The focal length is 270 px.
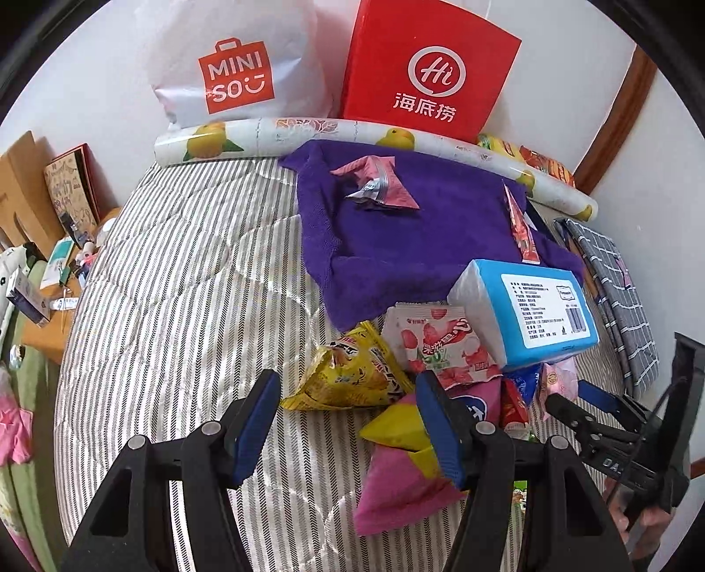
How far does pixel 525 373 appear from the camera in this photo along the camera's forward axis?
0.564 feet

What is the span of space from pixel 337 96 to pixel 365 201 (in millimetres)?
229

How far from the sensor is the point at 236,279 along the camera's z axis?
21.8cm

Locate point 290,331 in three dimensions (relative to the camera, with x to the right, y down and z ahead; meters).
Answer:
(-0.044, 0.020, 0.203)

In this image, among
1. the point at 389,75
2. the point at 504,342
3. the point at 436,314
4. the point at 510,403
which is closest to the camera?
the point at 510,403

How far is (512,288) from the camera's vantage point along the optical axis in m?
0.185

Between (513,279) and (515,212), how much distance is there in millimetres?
185

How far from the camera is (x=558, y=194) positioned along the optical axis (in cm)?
37.8

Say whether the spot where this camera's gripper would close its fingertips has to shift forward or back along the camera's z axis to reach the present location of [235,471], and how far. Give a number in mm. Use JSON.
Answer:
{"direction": "back", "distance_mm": 69}

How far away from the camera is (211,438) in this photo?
67 millimetres

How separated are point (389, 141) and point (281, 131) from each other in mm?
138

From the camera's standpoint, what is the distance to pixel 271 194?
0.279m

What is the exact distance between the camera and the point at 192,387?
16.6 cm

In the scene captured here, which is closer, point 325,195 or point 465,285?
point 465,285

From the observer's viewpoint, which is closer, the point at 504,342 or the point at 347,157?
the point at 504,342

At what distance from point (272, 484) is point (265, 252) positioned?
0.191m

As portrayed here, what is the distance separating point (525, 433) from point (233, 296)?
0.235 m

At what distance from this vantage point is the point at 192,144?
0.257 metres

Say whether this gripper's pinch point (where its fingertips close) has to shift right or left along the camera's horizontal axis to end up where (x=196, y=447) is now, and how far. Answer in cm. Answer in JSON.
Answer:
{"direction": "left", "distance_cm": 4.4}

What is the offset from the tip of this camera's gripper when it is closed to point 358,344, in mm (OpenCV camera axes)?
(7, -11, 34)

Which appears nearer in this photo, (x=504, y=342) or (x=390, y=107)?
(x=504, y=342)

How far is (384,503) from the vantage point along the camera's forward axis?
0.127 m

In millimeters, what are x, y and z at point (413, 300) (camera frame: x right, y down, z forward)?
(56, -4, 227)

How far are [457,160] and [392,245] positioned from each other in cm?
20.2

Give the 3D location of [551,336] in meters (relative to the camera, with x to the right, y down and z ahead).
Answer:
(0.164, 0.025, 0.171)

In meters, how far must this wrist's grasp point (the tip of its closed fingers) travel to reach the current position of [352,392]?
0.027

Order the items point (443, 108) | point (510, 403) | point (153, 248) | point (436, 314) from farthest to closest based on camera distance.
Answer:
point (443, 108) → point (153, 248) → point (436, 314) → point (510, 403)
